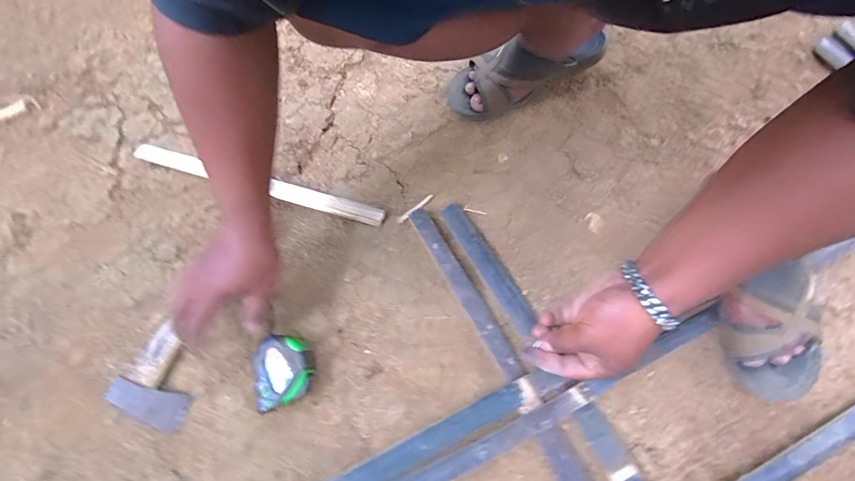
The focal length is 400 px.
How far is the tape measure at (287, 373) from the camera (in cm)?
48.0
